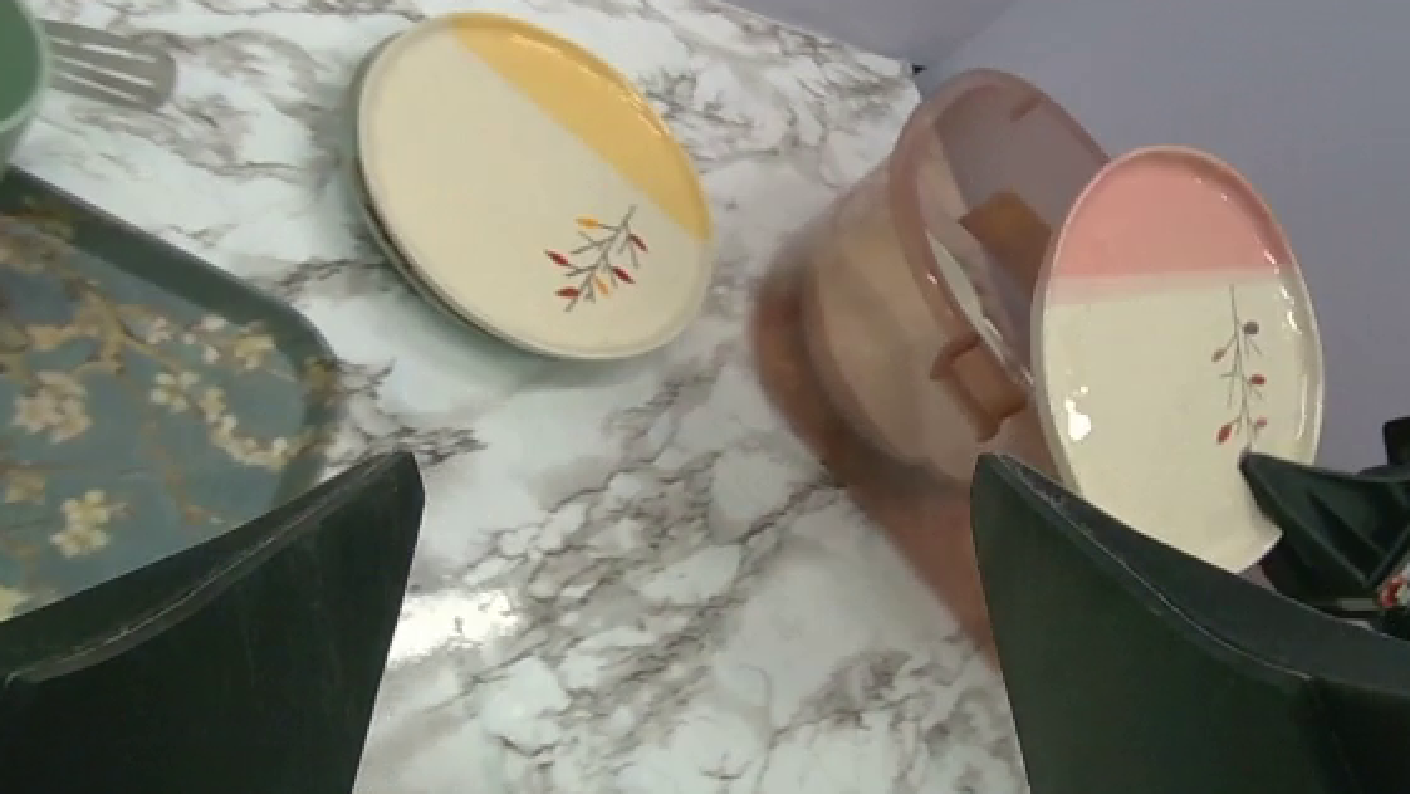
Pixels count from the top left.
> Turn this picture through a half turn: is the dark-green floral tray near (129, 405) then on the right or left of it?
right
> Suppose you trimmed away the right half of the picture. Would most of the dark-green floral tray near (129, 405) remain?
yes
